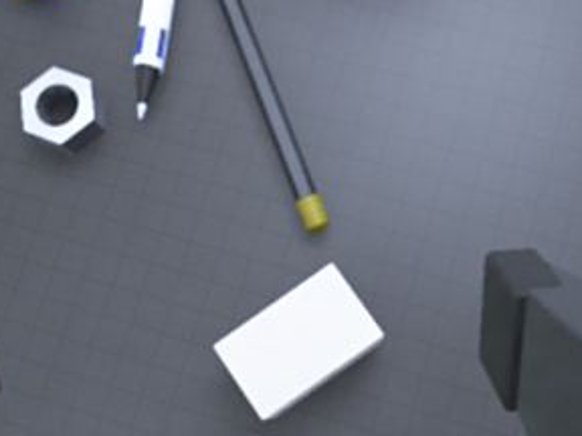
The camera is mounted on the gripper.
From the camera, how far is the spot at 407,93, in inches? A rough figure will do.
Somewhere near 14 inches.
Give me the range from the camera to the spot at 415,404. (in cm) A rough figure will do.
It's roughly 32 centimeters from the lens.
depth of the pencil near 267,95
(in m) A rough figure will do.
Close to 0.35 meters.
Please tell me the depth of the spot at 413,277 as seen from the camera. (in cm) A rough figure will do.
It's 33 centimeters away.
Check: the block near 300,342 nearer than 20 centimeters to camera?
nope
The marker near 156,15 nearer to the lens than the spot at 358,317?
nope
